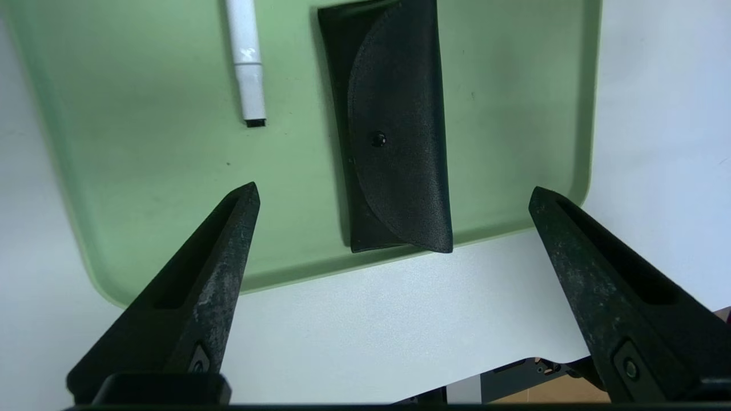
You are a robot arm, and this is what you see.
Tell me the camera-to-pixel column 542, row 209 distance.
0.114 m.
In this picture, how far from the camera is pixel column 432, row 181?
0.243 m.
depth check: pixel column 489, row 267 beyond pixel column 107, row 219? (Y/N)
Y.
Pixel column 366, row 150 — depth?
0.233 m.
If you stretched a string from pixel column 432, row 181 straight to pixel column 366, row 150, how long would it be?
0.048 m.
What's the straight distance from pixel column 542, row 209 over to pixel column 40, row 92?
0.256 m.
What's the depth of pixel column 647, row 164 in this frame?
0.359 m.
